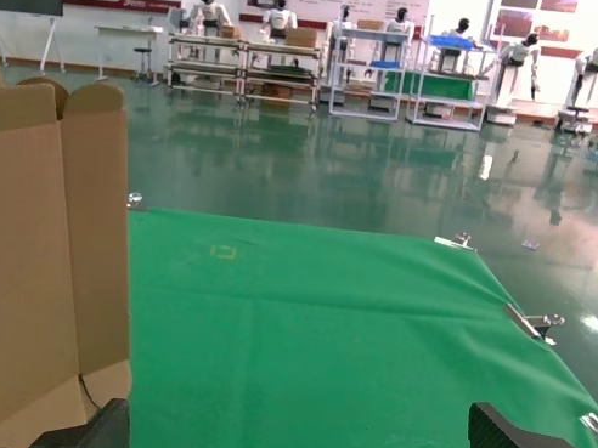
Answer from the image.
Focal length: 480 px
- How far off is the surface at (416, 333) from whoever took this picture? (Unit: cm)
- 58.6 centimeters
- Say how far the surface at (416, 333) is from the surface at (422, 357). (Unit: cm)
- 5.1 centimeters
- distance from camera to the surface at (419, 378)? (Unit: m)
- 0.501 meters
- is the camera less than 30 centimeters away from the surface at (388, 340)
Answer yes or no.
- no
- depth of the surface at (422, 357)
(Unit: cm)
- 53.8 centimeters
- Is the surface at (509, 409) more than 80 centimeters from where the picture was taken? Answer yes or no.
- no
